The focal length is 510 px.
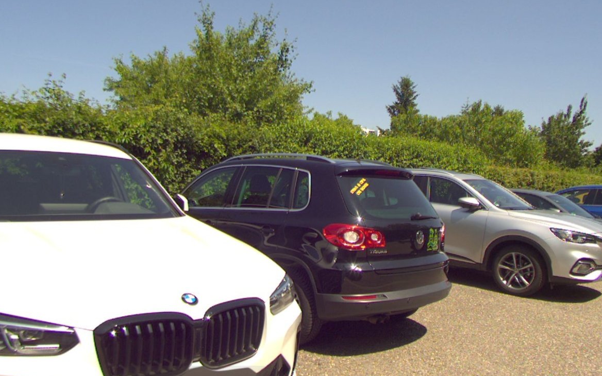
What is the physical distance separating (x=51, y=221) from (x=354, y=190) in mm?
2432

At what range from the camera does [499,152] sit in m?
20.5

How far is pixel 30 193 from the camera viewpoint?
4.86 meters

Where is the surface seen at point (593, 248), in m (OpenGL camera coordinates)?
(3.79, -0.76, -6.80)

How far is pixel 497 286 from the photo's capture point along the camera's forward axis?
751 centimetres

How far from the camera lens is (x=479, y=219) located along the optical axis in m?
7.54

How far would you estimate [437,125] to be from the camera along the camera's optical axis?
2139 cm

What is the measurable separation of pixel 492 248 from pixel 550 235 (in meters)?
0.79

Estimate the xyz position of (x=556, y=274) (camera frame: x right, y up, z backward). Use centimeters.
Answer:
(334, -110, -683)

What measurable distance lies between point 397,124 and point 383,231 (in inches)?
739

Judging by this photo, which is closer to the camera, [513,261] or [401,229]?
[401,229]

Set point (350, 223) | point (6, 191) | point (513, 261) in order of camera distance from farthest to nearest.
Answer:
point (513, 261) → point (6, 191) → point (350, 223)

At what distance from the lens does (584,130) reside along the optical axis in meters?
30.6

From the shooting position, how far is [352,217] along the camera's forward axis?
425 centimetres

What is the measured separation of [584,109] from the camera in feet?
103

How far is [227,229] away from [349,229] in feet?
4.03

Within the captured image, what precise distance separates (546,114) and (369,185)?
32.0 meters

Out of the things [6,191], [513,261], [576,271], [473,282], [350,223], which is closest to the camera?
[350,223]

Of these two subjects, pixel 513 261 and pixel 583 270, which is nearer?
pixel 583 270

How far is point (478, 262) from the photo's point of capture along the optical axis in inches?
297

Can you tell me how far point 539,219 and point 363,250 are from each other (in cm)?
396

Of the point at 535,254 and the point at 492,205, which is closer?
the point at 535,254

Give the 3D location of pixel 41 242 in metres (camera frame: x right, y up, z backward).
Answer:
(-1.27, -0.26, -2.44)
